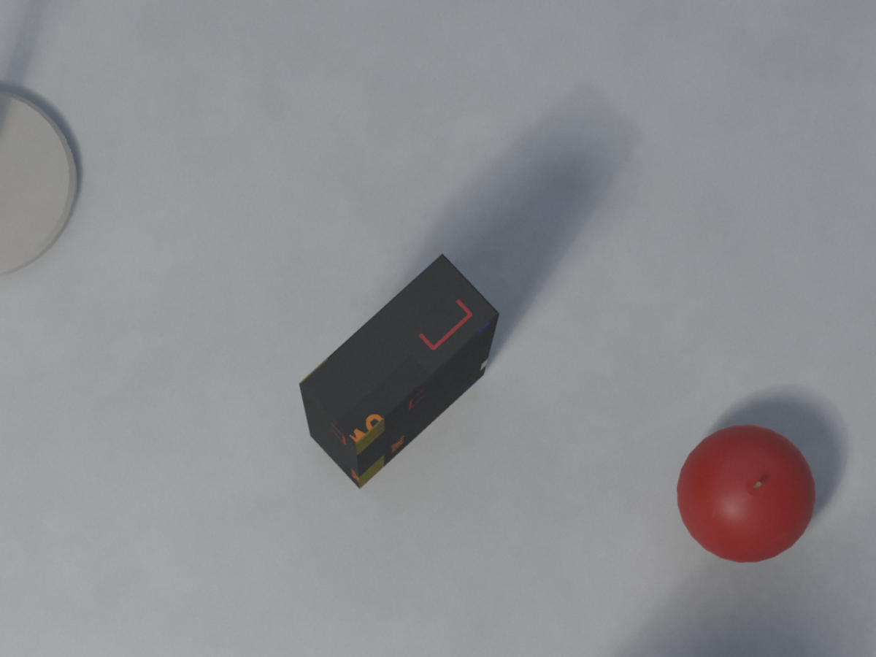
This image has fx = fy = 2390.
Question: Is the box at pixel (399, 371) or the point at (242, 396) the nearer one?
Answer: That's the box at pixel (399, 371).

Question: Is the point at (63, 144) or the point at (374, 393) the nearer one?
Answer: That's the point at (374, 393).

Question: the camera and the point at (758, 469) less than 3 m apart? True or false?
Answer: true

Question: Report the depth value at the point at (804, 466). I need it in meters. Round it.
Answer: 1.3 m.

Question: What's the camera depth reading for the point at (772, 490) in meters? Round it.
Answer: Roughly 1.2 m from the viewpoint.

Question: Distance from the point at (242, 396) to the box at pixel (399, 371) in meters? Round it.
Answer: Somewhere around 0.2 m.

